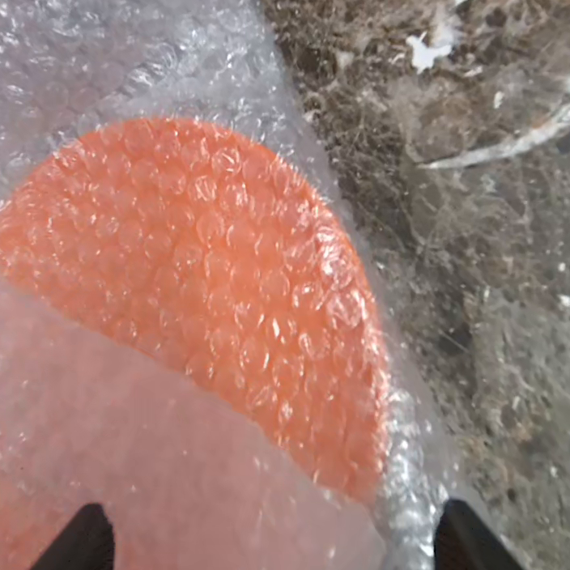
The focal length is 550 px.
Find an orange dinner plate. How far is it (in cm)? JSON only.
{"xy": [197, 272], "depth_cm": 15.8}
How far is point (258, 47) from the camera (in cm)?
19.0
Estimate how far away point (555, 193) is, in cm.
15.4
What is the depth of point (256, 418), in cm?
14.8
